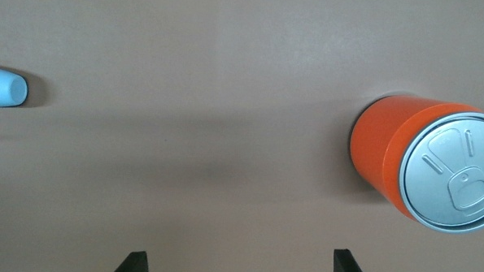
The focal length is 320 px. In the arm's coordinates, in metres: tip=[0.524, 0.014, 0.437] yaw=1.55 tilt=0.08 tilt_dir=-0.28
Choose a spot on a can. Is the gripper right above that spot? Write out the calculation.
Can: pixel (442, 159)
Spot straight below the gripper: (258, 126)
Gap right in the image ≈ 0.241 m
Gap up in the image ≈ -0.016 m
Image right, in the arm's axes = (cos(yaw), sin(yaw)) = (cos(1.55), sin(1.55)) = (0.021, 1.000)
Image up, in the arm's axes = (-sin(yaw), cos(yaw)) = (-1.000, 0.021)
Move = gap right × image right + gap up × image up = 0.241 × (0.021, 1.000) + (-0.016) × (-1.000, 0.021) = (0.021, 0.241) m
Target = tip + move = (0.524, 0.014) + (0.021, 0.241) = (0.545, 0.255) m
Length of the move = √(0.021² + 0.241²) = 0.242 m
Lined up (within 0.02 m)? 0.242 ≥ 0.02, so no
